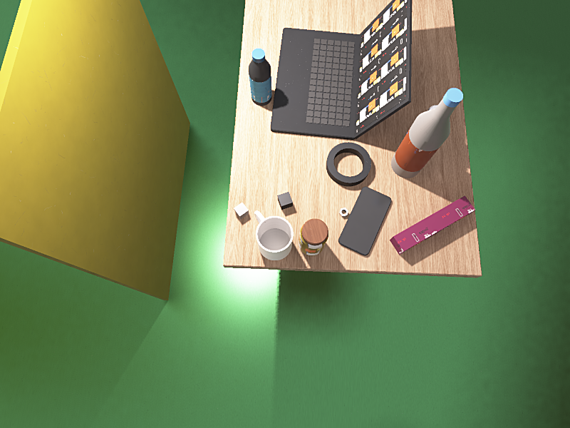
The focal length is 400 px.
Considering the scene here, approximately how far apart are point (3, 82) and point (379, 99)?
761 millimetres

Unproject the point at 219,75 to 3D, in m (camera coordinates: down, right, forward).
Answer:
(-0.721, -0.339, 2.106)

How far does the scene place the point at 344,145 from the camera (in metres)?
1.010

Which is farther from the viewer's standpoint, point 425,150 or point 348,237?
point 348,237

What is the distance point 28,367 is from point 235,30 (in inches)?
74.06

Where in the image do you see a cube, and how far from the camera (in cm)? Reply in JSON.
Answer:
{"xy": [241, 210], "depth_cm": 95.5}

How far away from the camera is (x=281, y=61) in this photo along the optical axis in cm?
109.8

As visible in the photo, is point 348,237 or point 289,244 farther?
point 348,237

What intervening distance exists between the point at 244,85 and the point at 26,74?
1.657 feet

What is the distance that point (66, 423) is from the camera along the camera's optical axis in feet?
5.279

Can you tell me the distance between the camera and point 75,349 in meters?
1.693

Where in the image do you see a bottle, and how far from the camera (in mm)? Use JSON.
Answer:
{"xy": [425, 136], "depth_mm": 828}

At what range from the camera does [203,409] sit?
1630 mm

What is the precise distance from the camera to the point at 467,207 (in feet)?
3.122

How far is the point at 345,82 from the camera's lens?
1080mm

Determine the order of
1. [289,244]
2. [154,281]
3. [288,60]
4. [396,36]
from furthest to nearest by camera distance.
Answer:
[154,281], [288,60], [396,36], [289,244]

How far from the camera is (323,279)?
5.880 ft

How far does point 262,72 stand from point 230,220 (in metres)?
0.355

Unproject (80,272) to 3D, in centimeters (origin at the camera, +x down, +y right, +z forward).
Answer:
(25.7, -90.6, 179.1)
